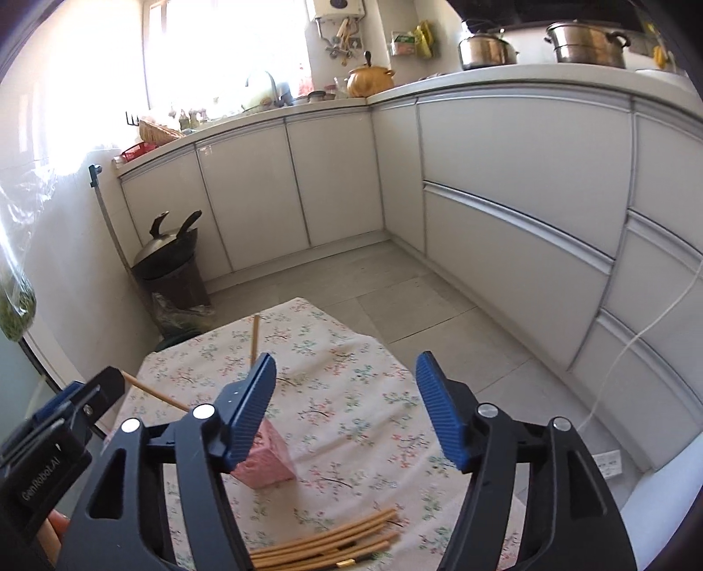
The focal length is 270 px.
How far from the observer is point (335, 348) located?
18.86 inches

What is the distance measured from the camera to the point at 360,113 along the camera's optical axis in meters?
1.052

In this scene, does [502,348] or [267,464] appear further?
[502,348]

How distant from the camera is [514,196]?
0.550 metres

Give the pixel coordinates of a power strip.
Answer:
(609, 461)

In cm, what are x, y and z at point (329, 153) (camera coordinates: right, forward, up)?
(-8.0, 110.8, 61.8)

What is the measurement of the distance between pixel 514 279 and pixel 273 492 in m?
0.735

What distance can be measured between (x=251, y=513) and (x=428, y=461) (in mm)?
242

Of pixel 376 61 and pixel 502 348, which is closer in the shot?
pixel 502 348

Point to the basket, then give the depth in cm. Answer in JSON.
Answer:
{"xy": [266, 461], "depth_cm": 25.3}

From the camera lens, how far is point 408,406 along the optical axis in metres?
0.361

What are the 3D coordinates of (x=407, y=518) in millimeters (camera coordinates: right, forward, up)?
(71, 227, -267)

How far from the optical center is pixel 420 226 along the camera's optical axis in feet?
3.468

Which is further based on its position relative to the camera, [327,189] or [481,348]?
[327,189]

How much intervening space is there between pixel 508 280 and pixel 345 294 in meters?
0.636

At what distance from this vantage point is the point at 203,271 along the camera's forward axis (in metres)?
1.177

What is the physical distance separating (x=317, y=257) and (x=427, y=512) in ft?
4.088

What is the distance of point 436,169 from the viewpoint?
2.668 feet

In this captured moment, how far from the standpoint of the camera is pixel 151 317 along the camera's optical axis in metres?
0.928
